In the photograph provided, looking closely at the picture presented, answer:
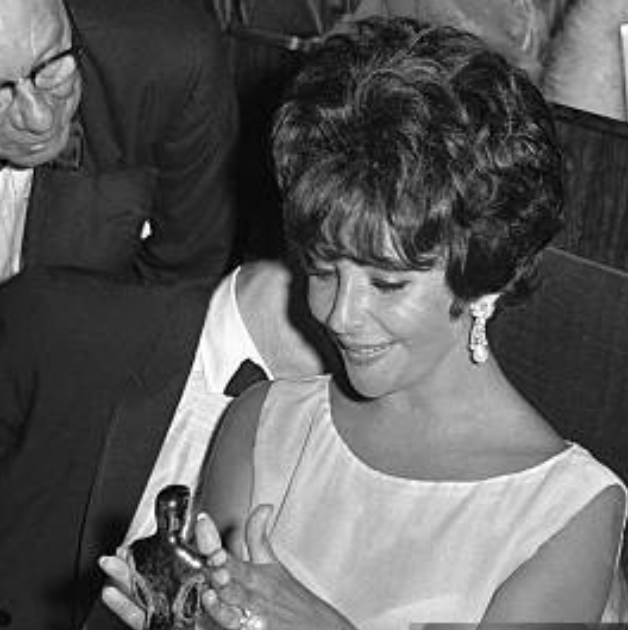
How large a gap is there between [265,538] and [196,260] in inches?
51.3

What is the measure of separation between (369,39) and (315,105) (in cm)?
10

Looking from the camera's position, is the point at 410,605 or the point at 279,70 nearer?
the point at 410,605

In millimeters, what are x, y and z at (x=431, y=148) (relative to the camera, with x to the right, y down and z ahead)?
(134, -188, 2110)

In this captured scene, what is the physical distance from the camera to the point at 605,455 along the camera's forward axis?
8.86ft

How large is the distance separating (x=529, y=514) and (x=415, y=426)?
0.67ft

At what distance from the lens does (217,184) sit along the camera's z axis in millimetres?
3160

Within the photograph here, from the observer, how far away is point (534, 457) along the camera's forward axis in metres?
2.25

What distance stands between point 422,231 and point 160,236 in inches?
44.9

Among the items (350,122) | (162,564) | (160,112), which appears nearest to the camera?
(162,564)

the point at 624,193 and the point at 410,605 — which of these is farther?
the point at 624,193

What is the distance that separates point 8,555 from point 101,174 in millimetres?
790

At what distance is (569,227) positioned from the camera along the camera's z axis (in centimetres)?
274

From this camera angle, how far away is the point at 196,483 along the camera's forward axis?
2.43 m

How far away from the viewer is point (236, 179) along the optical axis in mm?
3204

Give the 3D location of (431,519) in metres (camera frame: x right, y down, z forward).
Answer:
(0.15, 0.25, 2.26)

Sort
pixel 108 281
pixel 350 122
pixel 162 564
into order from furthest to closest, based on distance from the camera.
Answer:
1. pixel 108 281
2. pixel 350 122
3. pixel 162 564

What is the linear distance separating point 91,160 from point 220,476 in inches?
34.0

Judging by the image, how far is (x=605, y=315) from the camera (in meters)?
2.69

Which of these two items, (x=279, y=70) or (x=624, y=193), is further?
(x=279, y=70)

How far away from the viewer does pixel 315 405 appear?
2.39 meters

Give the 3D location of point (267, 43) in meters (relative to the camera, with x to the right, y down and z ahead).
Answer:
(-0.08, -0.47, 3.27)

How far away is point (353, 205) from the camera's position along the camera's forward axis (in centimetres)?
211
